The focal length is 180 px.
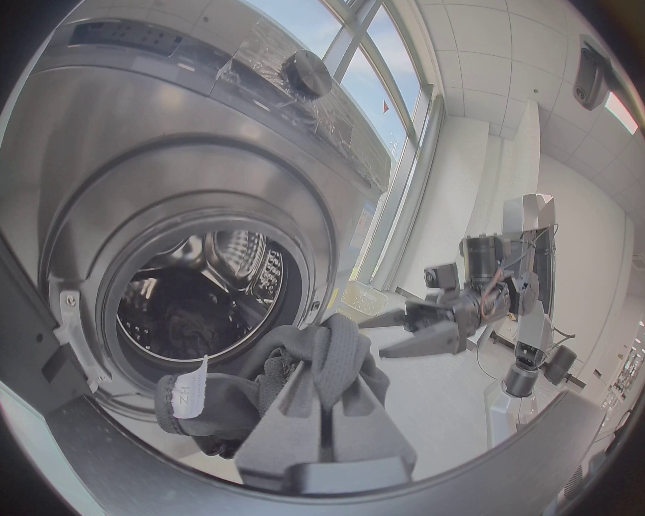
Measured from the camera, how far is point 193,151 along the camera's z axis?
11.5cm

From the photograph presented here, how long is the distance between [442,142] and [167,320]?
3.078 metres

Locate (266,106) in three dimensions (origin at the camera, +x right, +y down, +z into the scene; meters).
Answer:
(-0.055, -0.149, 0.133)

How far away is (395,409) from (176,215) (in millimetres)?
989

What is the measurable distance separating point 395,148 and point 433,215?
96.2 cm

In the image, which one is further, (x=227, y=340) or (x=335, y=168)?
(x=227, y=340)

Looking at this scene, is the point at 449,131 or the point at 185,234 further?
the point at 449,131

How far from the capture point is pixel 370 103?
1.064 metres

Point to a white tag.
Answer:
(189, 392)

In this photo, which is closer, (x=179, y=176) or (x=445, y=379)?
(x=179, y=176)

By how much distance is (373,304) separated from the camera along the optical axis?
104.2cm

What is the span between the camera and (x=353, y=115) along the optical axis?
0.739 feet

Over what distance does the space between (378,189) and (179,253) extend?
19.61 inches

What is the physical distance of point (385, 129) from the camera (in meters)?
1.364

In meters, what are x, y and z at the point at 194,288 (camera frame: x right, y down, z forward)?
(-0.346, 0.083, 0.406)

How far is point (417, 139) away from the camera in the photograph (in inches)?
66.39

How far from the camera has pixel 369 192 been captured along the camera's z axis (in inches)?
13.59

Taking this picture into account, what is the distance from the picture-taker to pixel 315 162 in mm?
212
